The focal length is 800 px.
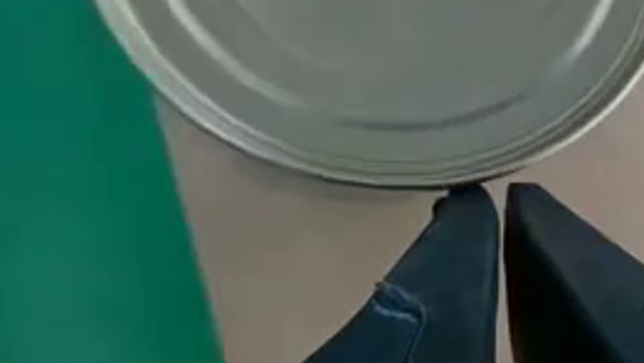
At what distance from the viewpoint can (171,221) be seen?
146 millimetres

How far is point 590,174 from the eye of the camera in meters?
0.146

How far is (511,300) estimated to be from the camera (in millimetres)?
94

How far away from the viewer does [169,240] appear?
0.478 ft

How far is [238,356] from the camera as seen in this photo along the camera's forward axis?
0.457ft

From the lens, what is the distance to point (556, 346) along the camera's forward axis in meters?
0.078

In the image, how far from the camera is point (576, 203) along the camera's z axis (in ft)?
0.478

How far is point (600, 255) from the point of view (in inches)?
3.14

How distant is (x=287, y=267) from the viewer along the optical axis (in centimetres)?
14.1
